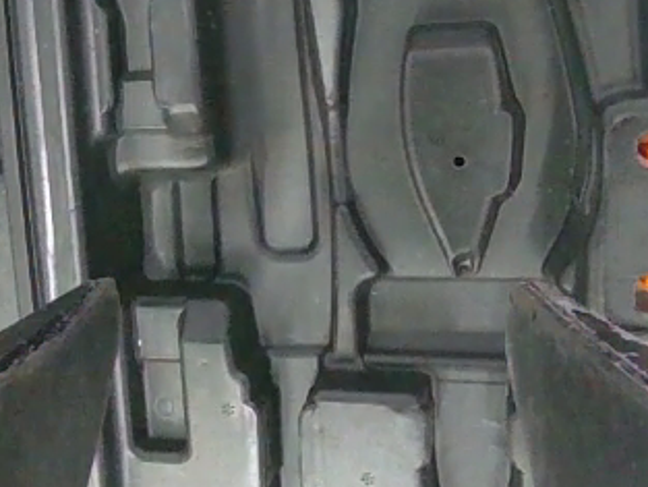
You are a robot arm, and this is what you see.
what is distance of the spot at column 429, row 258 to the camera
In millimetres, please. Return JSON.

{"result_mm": 207}

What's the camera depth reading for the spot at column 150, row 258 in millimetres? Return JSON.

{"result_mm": 224}

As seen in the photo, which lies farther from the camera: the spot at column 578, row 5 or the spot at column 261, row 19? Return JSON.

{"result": "spot at column 261, row 19"}

